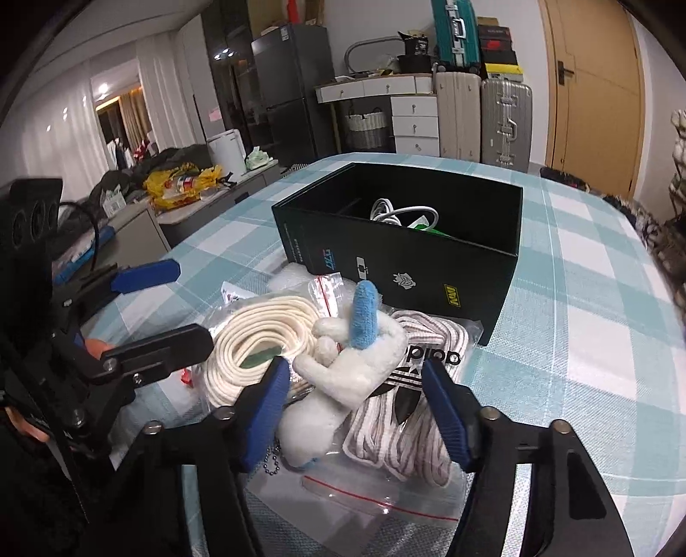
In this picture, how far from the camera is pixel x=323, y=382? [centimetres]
about 11.2 cm
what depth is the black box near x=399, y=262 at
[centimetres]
about 15.9 cm
